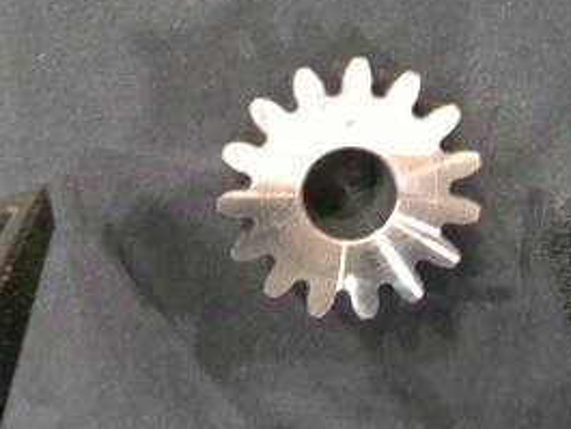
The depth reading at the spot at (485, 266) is 143 millimeters.
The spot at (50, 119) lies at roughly 132 millimeters from the camera.
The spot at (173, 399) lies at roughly 147 millimeters from the camera.
